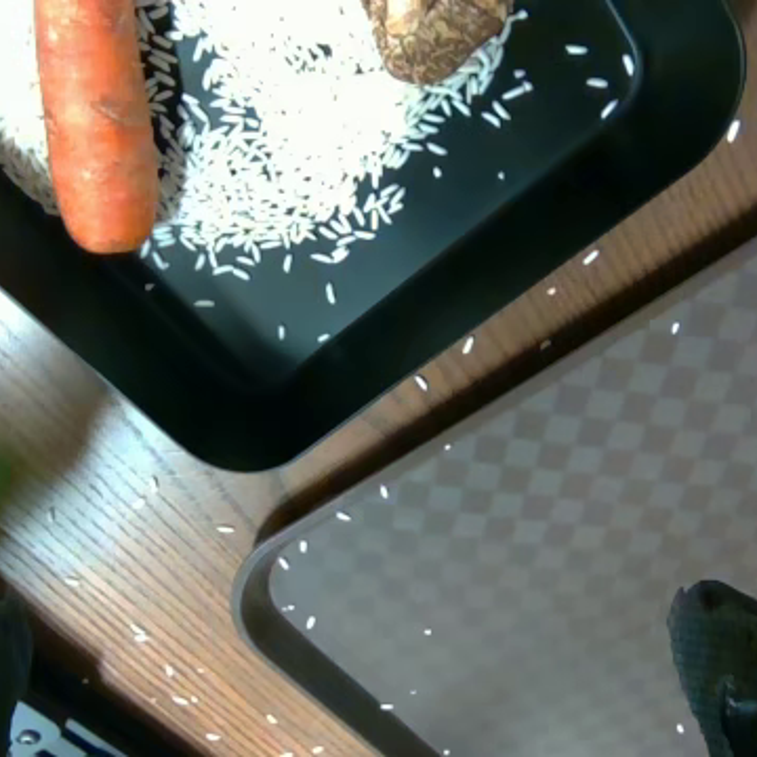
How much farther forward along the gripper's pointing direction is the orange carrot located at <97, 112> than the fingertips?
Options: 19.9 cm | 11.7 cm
11.7 cm
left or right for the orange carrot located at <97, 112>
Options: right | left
left
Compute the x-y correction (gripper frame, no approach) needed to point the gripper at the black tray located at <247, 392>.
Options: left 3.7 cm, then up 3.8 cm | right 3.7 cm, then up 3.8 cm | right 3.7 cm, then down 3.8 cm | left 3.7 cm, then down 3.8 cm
left 3.7 cm, then down 3.8 cm
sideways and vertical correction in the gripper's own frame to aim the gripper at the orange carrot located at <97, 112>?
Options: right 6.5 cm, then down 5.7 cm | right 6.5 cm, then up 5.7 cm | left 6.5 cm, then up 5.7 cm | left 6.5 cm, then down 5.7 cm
left 6.5 cm, then up 5.7 cm
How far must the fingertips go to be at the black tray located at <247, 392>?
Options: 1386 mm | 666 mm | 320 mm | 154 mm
154 mm
